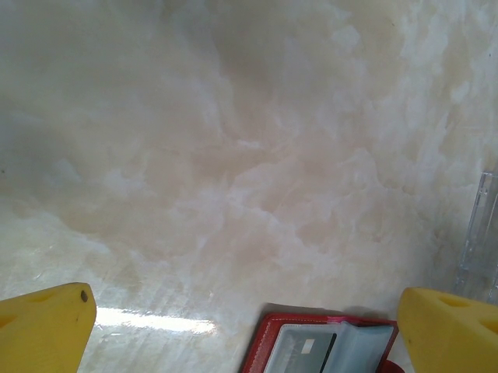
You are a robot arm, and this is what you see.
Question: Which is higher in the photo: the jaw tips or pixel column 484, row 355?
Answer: The jaw tips.

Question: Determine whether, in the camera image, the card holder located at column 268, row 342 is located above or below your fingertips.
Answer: Below.

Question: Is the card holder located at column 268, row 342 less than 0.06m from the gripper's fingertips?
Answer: No.

